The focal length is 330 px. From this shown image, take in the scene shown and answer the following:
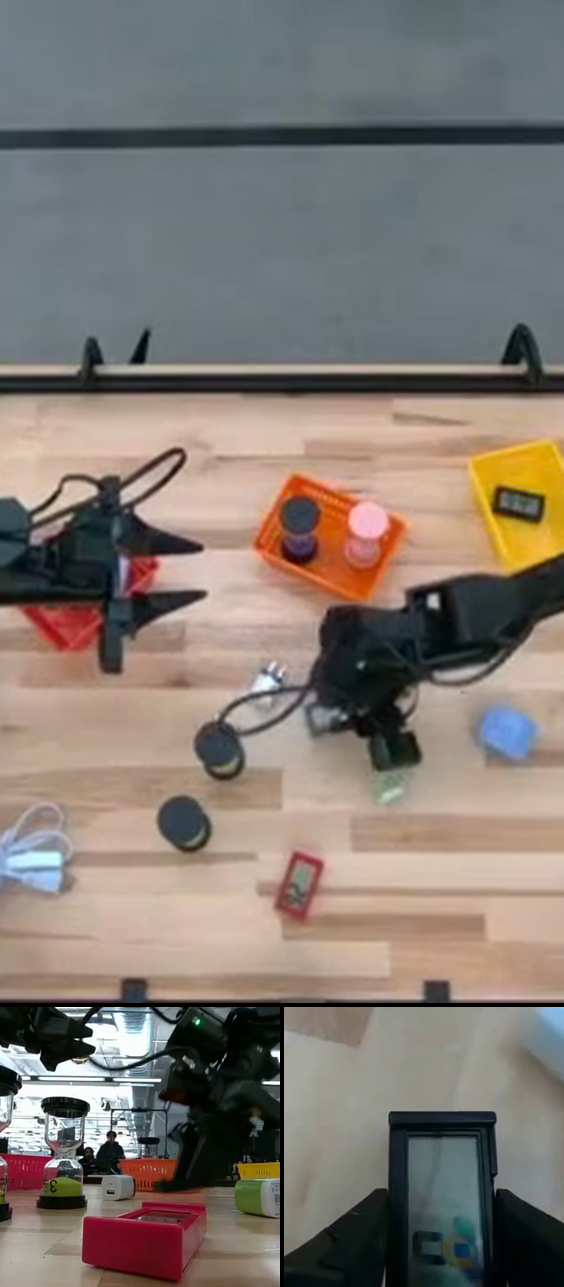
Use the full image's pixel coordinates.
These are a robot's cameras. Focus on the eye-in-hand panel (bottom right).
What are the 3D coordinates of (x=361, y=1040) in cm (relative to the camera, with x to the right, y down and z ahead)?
(-2.7, -4.5, 14.1)

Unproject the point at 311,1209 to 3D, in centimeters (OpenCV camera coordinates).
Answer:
(-4.4, 2.4, 12.7)

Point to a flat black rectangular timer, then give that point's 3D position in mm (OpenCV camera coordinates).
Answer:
(442,1212), at (5, 20, 99)

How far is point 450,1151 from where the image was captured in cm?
10.5

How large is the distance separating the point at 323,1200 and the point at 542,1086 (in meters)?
0.097

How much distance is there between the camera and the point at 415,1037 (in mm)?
140

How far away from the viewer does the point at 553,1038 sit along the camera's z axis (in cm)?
11.4

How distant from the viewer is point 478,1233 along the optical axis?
9.8 centimetres

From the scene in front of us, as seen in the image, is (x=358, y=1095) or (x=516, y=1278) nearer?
(x=516, y=1278)

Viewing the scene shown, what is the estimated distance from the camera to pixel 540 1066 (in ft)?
0.442

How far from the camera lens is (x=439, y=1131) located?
0.348 feet

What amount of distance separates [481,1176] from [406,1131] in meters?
0.027

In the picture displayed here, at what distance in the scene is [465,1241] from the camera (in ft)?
0.318

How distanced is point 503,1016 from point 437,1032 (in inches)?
1.10

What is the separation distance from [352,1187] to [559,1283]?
0.272 ft

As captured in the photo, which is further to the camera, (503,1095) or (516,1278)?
(503,1095)

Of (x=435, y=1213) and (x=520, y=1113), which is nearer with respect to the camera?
(x=435, y=1213)

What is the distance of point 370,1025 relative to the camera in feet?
0.466
